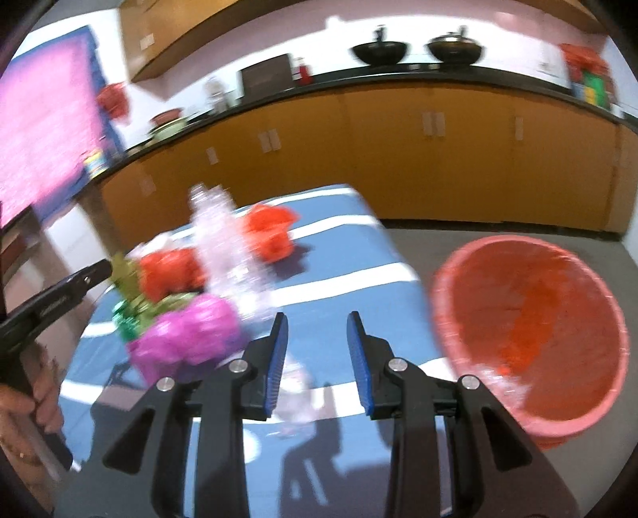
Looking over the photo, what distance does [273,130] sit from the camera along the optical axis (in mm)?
1056

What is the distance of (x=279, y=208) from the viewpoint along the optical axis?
289 millimetres

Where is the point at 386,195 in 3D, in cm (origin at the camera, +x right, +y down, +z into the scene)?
(33.0, -31.1, 111.0)

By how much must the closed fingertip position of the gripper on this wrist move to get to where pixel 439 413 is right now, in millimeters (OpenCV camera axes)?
(39, 14, -67)

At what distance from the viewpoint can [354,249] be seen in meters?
0.316

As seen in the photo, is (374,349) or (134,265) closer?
(374,349)

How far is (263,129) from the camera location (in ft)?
3.495

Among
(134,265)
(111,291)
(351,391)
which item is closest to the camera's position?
(351,391)

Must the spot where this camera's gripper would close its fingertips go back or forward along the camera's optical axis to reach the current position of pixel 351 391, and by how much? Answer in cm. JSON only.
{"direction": "forward", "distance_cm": 4.2}

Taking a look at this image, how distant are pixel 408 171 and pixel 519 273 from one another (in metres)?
0.841

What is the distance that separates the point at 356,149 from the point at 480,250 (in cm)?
88.6

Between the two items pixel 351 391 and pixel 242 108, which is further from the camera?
pixel 242 108

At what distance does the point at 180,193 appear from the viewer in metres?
1.421

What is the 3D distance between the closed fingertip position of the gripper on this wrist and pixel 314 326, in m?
0.109

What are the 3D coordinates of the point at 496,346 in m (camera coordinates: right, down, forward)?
(0.327, 0.159, 0.340)

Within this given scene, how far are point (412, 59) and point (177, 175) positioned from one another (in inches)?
65.33

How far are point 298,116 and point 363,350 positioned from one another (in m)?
1.132

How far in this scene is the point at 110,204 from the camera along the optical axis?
959mm

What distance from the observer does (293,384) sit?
18.5cm

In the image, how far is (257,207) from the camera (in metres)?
0.285

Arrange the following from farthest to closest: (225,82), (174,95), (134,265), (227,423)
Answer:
(174,95) > (225,82) > (134,265) > (227,423)

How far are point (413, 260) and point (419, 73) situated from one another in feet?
2.647

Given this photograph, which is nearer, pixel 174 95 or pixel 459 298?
pixel 459 298

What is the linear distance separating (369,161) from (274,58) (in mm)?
1066

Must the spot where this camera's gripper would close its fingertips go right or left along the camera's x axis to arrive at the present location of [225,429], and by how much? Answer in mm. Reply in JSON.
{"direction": "left", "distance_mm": 25}

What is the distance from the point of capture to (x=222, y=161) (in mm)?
1247

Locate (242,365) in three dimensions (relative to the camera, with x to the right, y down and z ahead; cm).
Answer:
(-2.6, 3.6, 7.5)
